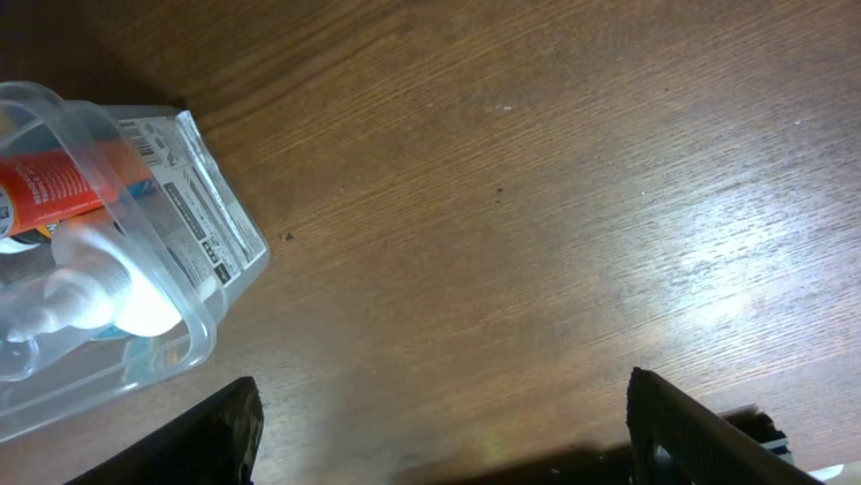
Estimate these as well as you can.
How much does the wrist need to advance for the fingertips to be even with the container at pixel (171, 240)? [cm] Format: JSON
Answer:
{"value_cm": 10.5}
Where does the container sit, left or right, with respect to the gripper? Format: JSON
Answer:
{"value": "left"}
